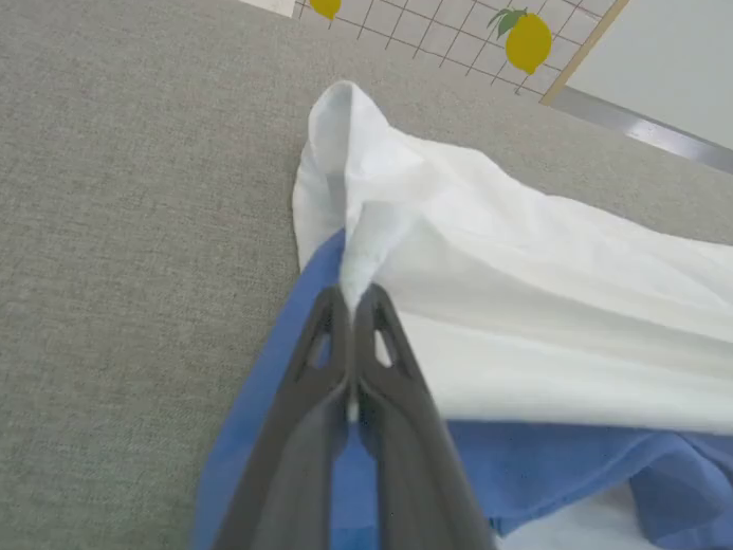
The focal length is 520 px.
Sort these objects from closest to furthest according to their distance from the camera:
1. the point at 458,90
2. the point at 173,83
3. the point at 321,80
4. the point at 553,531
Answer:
1. the point at 553,531
2. the point at 173,83
3. the point at 321,80
4. the point at 458,90

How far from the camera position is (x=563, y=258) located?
23.3cm

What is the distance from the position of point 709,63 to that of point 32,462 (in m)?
1.31

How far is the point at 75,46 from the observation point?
9.40 inches

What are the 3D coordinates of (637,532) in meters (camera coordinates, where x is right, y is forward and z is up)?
(0.093, 0.185, -0.089)

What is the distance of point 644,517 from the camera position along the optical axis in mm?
188

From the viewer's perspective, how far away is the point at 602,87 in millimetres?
1121

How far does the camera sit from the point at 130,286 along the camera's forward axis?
6.85 inches

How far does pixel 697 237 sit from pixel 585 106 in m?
0.92

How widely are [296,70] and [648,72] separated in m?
1.06

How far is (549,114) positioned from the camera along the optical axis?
382 mm

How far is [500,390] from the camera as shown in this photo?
161mm

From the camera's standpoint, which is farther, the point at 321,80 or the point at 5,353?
the point at 321,80

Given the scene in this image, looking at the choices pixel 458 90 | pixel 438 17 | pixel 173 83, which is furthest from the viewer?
pixel 438 17

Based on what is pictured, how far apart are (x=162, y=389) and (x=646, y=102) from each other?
4.134 feet

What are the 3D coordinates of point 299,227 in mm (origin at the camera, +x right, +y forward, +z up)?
(-28, 210, 19)

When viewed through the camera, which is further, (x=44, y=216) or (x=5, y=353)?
(x=44, y=216)

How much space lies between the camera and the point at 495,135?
328mm

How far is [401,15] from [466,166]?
2.234 ft

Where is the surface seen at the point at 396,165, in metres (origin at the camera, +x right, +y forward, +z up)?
(0.011, 0.211, 0.044)

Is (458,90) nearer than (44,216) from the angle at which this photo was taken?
No

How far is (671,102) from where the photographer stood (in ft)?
3.77

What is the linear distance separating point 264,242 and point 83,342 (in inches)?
2.98
